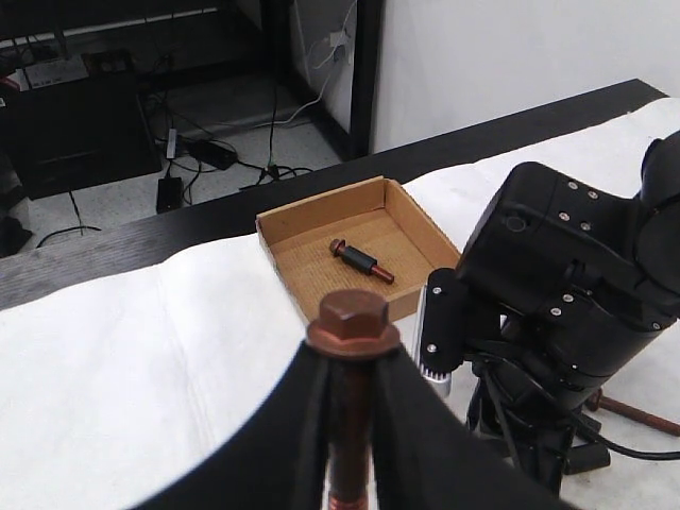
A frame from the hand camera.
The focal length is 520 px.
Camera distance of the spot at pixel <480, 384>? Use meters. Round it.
0.35 m.
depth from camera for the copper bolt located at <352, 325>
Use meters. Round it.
0.10 m.
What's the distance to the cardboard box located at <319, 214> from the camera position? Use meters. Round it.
0.57 m.
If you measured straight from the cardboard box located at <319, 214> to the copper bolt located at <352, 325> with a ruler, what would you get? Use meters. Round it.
0.46 m.
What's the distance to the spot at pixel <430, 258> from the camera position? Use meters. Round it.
0.54 m.
